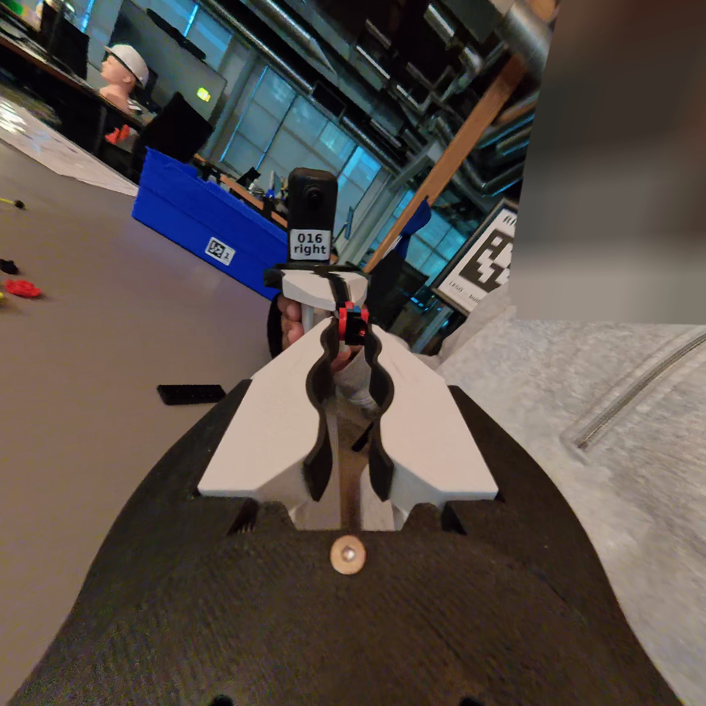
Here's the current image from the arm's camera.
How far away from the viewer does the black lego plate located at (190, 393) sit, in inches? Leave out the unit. 8.6
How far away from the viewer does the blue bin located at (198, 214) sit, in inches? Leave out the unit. 18.2
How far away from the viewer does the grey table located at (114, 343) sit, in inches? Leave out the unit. 8.7
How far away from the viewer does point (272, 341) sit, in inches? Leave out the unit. 11.9
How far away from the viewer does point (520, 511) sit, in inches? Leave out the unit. 2.4
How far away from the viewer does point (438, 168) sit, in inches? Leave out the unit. 105.5
